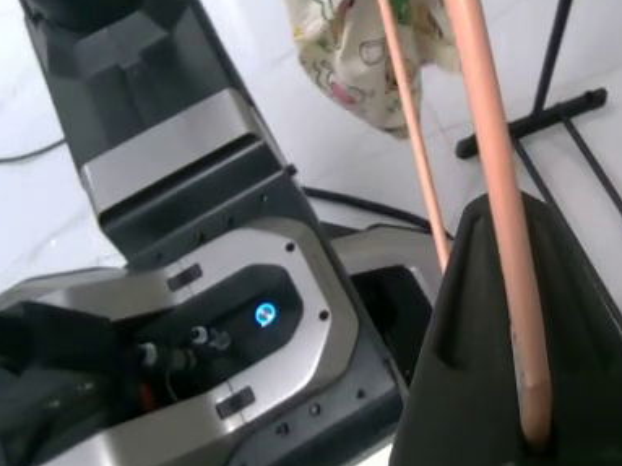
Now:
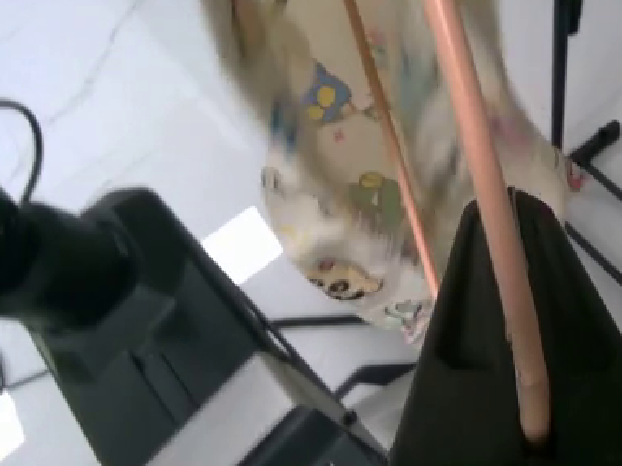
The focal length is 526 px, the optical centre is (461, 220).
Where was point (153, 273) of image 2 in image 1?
[155, 6]
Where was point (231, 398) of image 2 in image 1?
[196, 115]
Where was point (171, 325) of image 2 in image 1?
[159, 51]
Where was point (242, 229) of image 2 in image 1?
hidden
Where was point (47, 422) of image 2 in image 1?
out of view
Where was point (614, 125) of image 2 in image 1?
[601, 92]
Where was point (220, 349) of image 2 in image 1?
[197, 79]
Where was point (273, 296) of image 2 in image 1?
hidden
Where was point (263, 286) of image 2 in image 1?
hidden
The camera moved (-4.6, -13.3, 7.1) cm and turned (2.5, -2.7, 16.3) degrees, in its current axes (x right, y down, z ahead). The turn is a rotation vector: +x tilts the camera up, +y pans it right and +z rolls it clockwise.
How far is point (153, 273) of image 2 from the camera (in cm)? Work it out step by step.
In image 1: (155, 6)
Lens distortion: small
Without the rotation = (155, 6) rotated by (-2.5, 2.7, -16.3) degrees = (149, 124)
Shift in y = 124 - 273 = -149 px
Pixels from centre = 124 - 220 = -96 px
Depth = (focal length · move down - pixels from centre · move ahead) / shift = (526 · (-13.3) - (-96) · 7.1) / (-149) = (-6995.8 - (-681.6)) / (-149) = -6314.2 / (-149) = 42.4 cm
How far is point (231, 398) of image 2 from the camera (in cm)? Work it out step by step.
In image 1: (196, 115)
Lens distortion: small
Without the rotation = (196, 115) rotated by (-2.5, 2.7, -16.3) degrees = (212, 213)
Shift in y = 213 - 398 = -185 px
Pixels from centre = 213 - 220 = -7 px
Depth = (focal length · move down - pixels from centre · move ahead) / shift = (526 · (-13.3) - (-7) · 7.1) / (-185) = (-6995.8 - (-49.7)) / (-185) = -6946.1 / (-185) = 37.5 cm
